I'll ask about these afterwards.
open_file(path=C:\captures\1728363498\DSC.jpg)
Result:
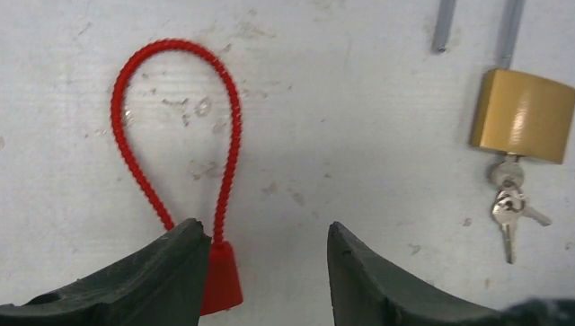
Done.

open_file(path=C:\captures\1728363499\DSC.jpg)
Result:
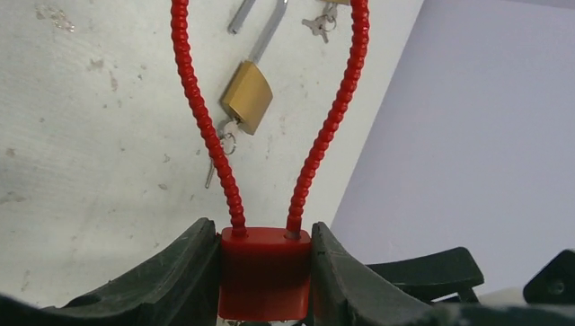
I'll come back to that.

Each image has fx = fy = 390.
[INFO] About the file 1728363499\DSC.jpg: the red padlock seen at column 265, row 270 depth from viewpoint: 134 mm.
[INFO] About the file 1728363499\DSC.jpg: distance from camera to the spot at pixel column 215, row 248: 121 mm.
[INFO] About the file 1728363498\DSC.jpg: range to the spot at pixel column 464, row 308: 69 mm.
